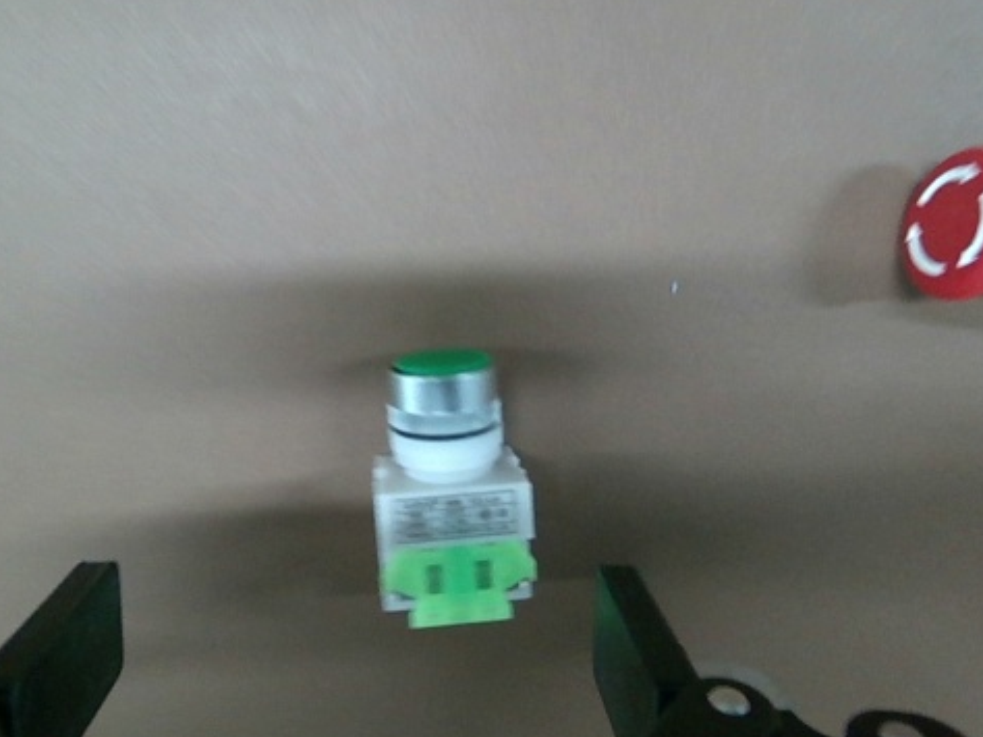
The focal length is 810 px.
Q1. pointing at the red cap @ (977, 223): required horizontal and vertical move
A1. Roughly 149mm right and 73mm up.

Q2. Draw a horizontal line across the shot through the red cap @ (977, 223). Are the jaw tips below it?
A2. Yes.

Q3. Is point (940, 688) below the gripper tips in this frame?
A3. Yes.

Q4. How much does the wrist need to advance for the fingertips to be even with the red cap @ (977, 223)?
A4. That'd be 37mm.

